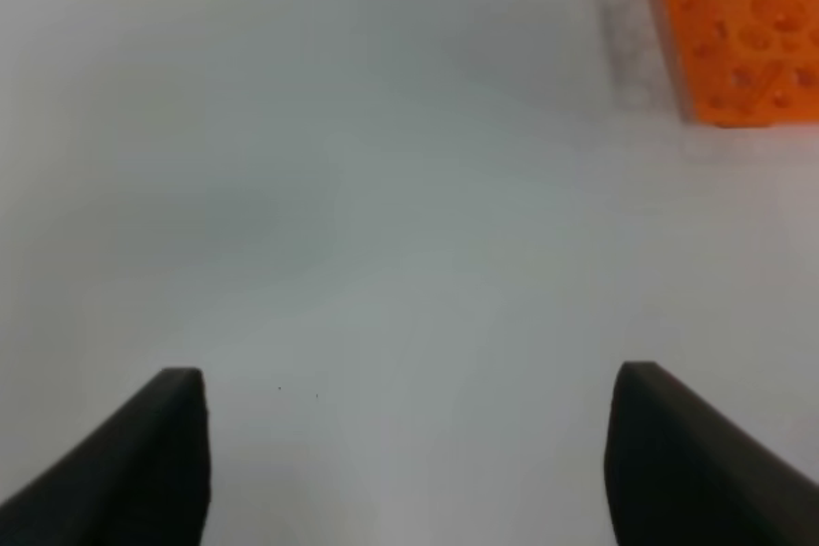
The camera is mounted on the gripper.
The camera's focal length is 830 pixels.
how much sideways and how much vertical for the gripper to target the rack near x=744, y=13
Answer in cm. 18.1 cm to the right / 0.6 cm up
Depth of the rack near x=744, y=13 from the viewer in cm? 43.0 cm
